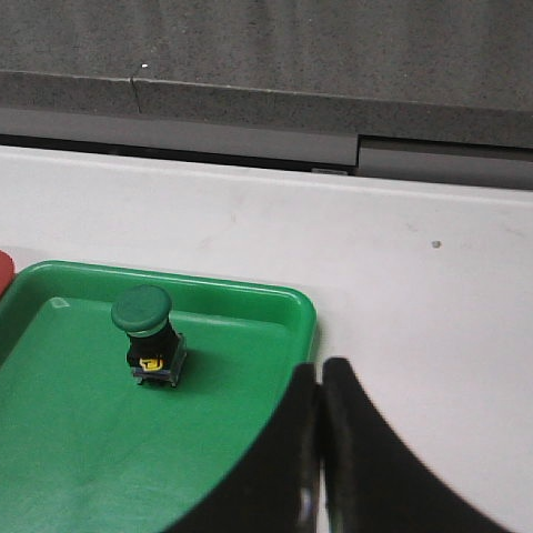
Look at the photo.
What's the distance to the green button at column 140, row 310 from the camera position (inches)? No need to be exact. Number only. 14
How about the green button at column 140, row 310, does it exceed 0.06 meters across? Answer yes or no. no
